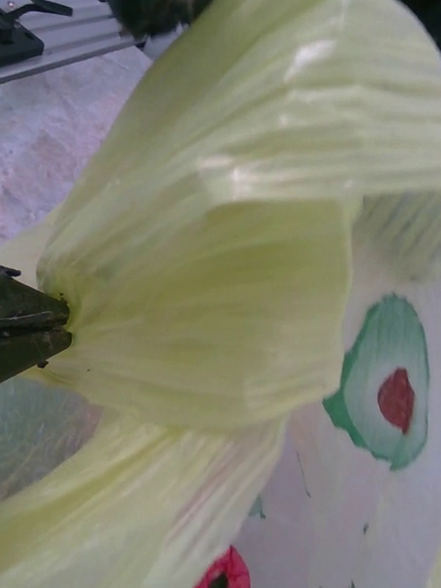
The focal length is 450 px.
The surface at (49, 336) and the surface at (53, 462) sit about 0.19m from each other.
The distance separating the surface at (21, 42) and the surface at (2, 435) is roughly 0.40m.
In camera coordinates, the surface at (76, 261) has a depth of 0.11m.
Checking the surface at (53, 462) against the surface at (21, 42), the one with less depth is the surface at (53, 462).
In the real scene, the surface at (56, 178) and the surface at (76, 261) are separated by 0.29m, point to point.
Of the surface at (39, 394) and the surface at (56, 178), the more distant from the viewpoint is the surface at (56, 178).
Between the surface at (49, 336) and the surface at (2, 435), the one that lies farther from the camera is the surface at (2, 435).
